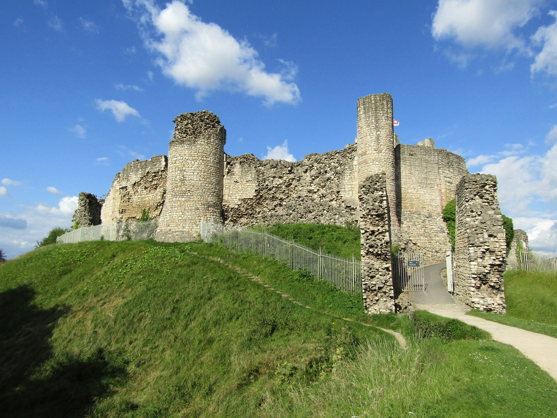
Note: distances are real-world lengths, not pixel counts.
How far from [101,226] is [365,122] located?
20.5 m

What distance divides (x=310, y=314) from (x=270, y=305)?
1407 mm

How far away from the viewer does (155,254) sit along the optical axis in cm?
1612

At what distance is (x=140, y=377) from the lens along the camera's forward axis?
30.7ft

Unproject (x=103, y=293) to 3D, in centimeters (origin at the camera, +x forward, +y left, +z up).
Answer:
(1389, 741, -355)

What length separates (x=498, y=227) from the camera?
41.0 feet

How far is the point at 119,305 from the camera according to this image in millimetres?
12561

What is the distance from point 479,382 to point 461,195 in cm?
1063

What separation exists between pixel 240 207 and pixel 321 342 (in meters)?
16.0

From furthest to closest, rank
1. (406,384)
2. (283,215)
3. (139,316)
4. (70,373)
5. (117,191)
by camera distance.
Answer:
(117,191), (283,215), (139,316), (70,373), (406,384)

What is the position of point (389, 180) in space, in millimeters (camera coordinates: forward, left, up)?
(21320, -7196, 1867)

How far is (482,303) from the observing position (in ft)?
40.3

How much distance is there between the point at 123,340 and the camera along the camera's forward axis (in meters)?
10.9

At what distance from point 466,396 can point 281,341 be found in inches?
208

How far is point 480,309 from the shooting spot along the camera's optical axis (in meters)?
12.3

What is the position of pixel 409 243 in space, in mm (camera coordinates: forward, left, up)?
(22335, -8911, -2338)

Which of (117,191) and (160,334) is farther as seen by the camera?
(117,191)

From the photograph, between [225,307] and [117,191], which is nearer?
[225,307]

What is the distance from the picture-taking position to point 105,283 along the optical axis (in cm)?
1460

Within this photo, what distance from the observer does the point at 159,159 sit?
26.8m

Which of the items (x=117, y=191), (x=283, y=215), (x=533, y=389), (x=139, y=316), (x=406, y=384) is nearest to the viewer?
(x=533, y=389)

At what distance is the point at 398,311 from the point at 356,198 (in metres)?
10.7
